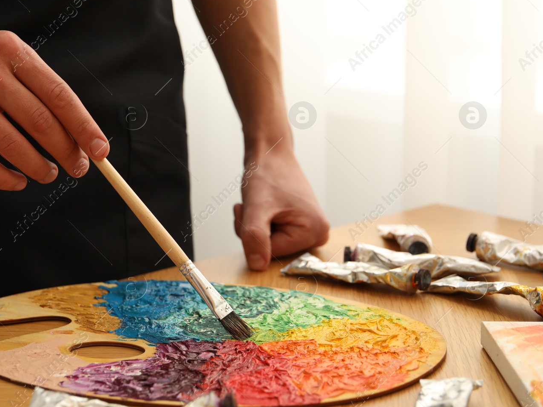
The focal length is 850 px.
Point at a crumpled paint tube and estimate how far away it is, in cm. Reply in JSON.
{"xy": [421, 260], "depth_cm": 67.2}
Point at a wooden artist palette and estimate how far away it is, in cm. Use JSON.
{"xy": [200, 345], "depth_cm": 54.2}
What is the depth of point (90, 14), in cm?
71.4
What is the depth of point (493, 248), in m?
0.71
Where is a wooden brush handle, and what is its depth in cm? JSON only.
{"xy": [119, 183], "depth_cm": 58.2}
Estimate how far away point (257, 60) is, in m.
0.83
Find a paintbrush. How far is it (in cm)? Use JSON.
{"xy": [161, 234], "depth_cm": 58.2}
